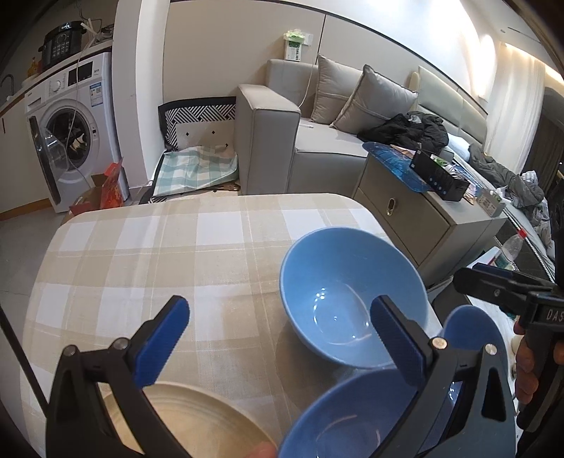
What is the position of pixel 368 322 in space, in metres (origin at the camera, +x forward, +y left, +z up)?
(0.252, -0.116, -0.117)

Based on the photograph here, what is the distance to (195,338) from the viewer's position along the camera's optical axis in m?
0.217

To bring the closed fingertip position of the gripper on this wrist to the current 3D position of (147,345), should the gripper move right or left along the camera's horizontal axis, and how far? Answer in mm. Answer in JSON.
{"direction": "left", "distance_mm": 50}

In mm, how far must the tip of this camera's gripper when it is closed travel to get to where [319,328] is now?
145

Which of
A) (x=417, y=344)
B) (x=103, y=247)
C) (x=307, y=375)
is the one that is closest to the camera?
(x=417, y=344)

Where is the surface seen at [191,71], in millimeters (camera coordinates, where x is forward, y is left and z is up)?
(1021, 573, 1054)

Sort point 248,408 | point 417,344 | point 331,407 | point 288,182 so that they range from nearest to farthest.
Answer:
1. point 417,344
2. point 331,407
3. point 248,408
4. point 288,182

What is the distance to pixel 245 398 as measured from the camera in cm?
17.7

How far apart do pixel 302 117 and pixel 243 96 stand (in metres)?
0.506

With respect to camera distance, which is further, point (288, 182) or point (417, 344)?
point (288, 182)

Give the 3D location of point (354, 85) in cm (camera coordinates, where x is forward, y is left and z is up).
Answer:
(103.9, -45.6, 90.6)

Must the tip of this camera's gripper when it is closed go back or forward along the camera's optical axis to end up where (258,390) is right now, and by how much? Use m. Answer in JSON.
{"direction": "forward", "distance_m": 0.056}

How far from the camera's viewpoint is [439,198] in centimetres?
48.2

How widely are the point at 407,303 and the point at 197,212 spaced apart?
35.4 centimetres

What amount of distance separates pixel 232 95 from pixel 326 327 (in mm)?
1491

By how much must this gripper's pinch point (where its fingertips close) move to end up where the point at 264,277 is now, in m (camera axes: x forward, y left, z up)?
(0.164, 0.021, -0.025)

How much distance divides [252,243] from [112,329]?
0.247m

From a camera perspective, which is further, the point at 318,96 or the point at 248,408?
the point at 318,96

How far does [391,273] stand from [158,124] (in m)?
1.448

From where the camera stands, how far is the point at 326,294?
270 mm

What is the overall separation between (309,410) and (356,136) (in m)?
1.315

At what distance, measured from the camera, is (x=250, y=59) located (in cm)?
105.7

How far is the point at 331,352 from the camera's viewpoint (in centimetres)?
21.1

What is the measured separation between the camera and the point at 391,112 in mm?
1009

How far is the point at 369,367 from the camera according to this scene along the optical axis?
142mm

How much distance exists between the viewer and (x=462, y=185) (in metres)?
0.450

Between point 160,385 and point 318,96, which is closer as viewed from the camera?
point 160,385
